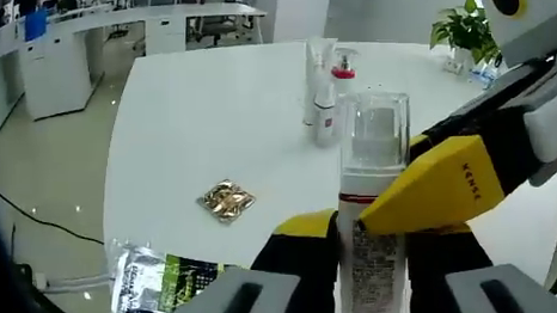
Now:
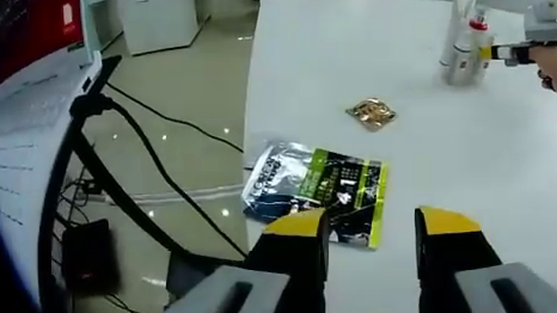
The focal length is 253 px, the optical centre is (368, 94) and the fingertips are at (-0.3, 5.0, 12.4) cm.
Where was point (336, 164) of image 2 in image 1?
[189, 272]
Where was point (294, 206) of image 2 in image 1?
out of view
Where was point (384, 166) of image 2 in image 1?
[239, 270]
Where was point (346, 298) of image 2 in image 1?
out of view
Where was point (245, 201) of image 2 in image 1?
out of view
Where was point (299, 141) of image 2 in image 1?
[151, 246]
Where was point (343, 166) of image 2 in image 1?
[197, 274]
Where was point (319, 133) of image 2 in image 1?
[170, 232]
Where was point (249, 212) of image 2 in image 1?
out of view
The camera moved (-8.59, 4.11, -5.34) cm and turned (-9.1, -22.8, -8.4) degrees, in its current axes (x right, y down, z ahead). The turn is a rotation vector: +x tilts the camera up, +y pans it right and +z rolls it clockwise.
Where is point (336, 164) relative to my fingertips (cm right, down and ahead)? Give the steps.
In image 1: (189, 272)
Lens distortion: too large to triangulate
Estimated depth ≈ 30.3 cm
Right of the camera ≈ -4.0 cm
Down from the camera ≈ 8.6 cm
Offset = (right, down, depth) - fingertips = (-4.0, 8.6, 30.3) - (-0.3, 5.0, 12.4) = (-3.7, 3.6, 17.9) cm
If I closed now, would that point be between the fingertips? no
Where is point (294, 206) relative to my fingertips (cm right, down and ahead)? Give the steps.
In image 1: out of view, so can't triangulate
Estimated depth ≈ 24.5 cm
Right of the camera ≈ -7.9 cm
Down from the camera ≈ 11.9 cm
Offset = (right, down, depth) - fingertips = (-7.9, 11.9, 24.5) - (-0.3, 5.0, 12.4) = (-7.6, 6.9, 12.1) cm
If I closed now, would that point be between the fingertips? no
